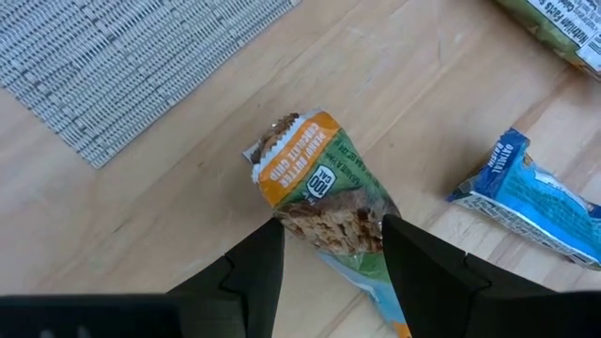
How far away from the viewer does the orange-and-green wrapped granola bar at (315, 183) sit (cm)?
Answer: Roughly 10.0 cm.
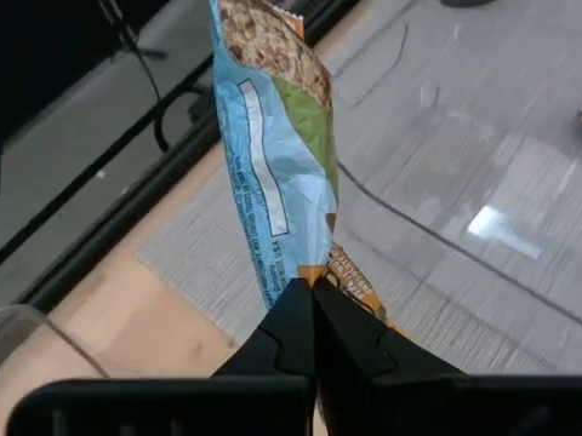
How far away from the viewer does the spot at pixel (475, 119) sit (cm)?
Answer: Roughly 33.9 cm.
